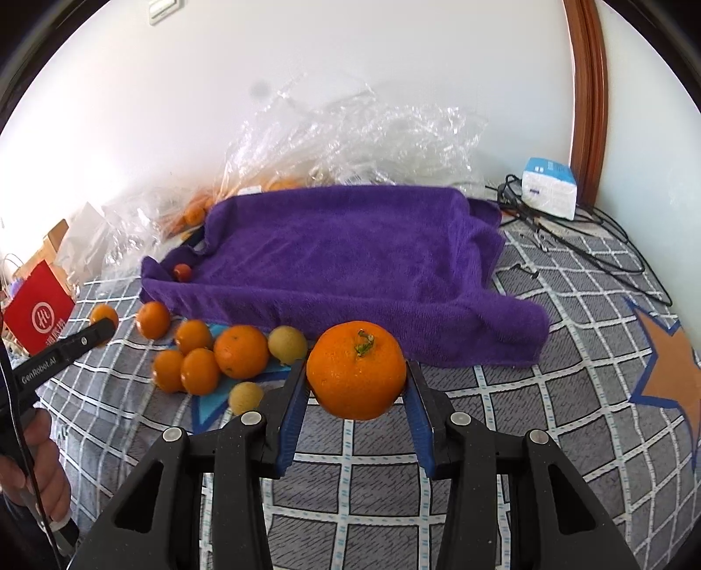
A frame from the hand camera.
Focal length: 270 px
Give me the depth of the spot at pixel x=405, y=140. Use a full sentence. The camera is separated from the spot at pixel x=405, y=140 by 35.0cm.
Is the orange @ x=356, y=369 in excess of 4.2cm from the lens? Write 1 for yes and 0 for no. 1
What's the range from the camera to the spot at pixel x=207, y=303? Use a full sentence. Along the camera's viewing axis, the spot at pixel x=207, y=303 is 21.0cm out.
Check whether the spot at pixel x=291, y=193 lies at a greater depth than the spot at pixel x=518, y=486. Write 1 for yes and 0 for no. 1
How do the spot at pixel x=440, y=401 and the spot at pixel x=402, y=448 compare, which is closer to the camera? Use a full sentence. Between the spot at pixel x=440, y=401 and the spot at pixel x=402, y=448, the one that comes first in depth is the spot at pixel x=440, y=401.
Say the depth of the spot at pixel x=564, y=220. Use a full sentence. From where the picture was taken, the spot at pixel x=564, y=220 is about 29.5cm away.
